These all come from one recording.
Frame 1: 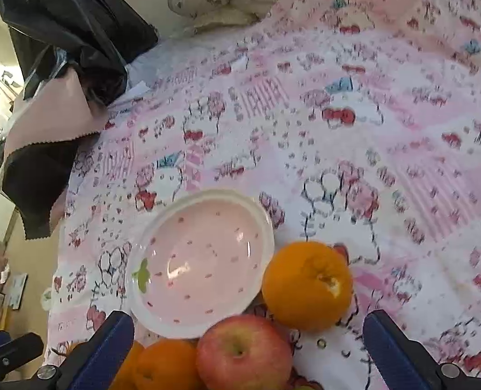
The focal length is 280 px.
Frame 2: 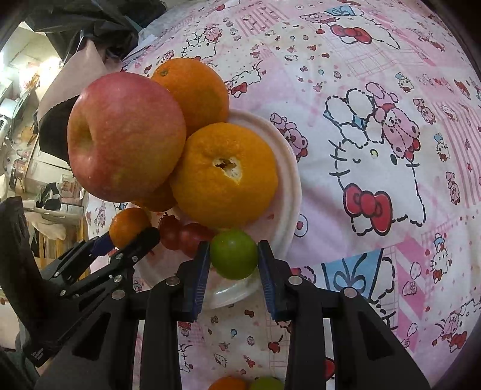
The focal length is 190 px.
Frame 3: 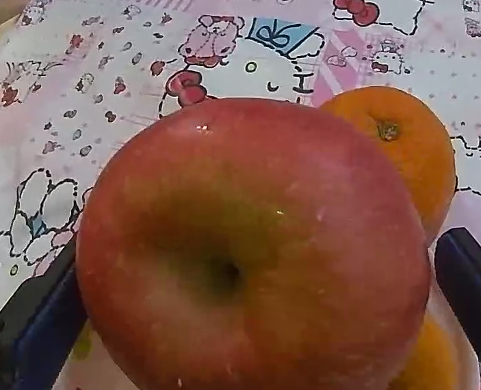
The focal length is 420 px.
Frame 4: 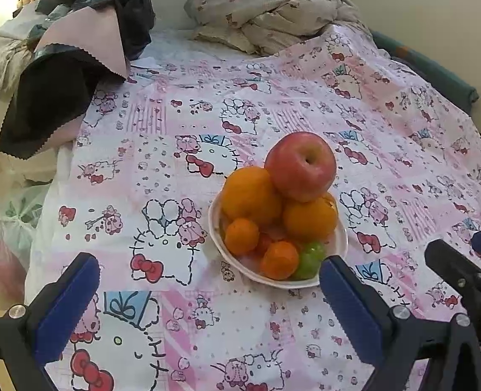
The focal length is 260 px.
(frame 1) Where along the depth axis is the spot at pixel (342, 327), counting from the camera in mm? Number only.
220

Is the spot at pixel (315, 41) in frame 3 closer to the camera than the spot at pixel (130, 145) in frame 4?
yes

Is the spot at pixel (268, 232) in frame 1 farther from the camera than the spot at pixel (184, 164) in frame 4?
no

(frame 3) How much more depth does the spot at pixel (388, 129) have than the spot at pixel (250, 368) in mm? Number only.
54

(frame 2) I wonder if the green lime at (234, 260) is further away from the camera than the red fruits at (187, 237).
no

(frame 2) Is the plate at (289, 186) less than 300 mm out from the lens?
yes

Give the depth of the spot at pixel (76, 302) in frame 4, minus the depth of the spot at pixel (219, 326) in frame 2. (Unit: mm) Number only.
-70

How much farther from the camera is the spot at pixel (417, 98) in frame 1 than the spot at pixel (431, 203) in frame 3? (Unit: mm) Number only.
208

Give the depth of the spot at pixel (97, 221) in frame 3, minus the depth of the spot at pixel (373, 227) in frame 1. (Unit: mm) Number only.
-180

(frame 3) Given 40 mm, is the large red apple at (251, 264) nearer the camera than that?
no

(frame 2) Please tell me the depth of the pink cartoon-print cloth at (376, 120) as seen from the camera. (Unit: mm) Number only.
115

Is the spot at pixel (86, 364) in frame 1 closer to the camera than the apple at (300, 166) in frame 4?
yes

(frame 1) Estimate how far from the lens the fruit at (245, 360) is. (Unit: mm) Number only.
183

